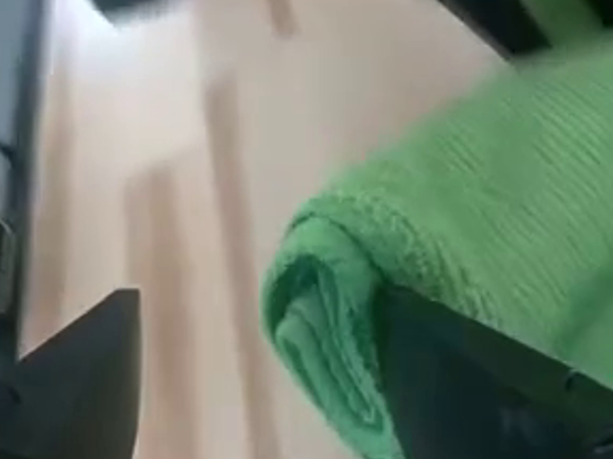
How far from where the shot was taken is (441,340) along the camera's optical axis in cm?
8.9

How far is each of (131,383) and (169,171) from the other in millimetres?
178

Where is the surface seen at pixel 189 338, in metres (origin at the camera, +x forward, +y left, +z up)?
(0.223, 0.038, -0.035)

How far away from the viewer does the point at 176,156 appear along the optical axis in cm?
26.2

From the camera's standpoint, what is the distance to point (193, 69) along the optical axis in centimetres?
27.9

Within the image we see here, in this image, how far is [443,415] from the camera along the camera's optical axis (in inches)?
3.49

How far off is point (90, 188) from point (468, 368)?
0.229m

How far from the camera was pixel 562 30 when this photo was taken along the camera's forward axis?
0.640 feet

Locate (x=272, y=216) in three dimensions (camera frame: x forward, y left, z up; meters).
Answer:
(0.226, 0.012, 0.004)

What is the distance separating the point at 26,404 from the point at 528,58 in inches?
6.53

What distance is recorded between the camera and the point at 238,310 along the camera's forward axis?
8.57 inches

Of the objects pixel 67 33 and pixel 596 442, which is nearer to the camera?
pixel 596 442

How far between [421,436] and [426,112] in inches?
5.31

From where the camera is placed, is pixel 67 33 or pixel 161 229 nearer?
pixel 161 229

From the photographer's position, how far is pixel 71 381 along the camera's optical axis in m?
0.071

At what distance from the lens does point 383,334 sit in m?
0.107

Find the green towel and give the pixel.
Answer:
[535,263]

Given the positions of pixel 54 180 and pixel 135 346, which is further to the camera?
pixel 54 180
